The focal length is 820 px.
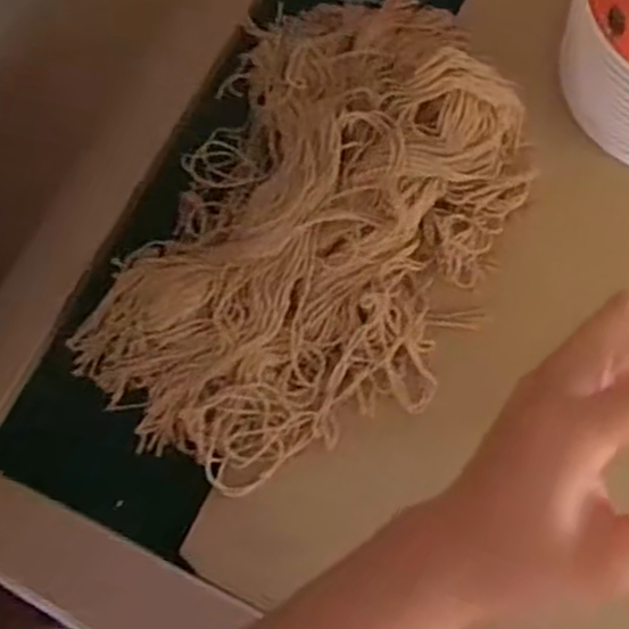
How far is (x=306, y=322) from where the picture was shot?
19.39 inches

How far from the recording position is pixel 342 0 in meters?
0.575

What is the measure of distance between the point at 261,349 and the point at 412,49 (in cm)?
20.6

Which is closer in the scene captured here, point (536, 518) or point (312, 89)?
point (536, 518)

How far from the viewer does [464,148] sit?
46.4 cm

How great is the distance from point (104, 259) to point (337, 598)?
30.3cm

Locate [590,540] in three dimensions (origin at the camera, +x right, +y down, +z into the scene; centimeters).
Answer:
(8.9, 7.2, 26.0)

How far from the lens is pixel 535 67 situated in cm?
64.7

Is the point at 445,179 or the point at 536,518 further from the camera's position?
the point at 445,179

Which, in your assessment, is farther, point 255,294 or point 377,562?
point 255,294

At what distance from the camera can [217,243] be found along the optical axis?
51.8cm

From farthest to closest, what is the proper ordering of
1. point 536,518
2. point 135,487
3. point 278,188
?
1. point 135,487
2. point 278,188
3. point 536,518

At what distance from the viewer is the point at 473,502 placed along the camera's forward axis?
288 mm

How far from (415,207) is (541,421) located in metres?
0.248

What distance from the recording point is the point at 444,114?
456 mm

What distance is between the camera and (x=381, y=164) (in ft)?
1.583

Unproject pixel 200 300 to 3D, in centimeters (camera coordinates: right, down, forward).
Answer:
(-6.5, -0.9, 49.0)

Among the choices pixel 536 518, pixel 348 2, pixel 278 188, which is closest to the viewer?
pixel 536 518

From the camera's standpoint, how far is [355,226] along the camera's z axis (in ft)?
1.586

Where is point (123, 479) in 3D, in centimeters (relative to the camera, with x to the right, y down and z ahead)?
(-16.0, 13.9, 73.7)

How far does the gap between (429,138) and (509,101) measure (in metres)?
0.056

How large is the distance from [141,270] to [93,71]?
0.339 m

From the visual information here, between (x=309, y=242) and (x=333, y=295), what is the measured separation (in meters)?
0.034
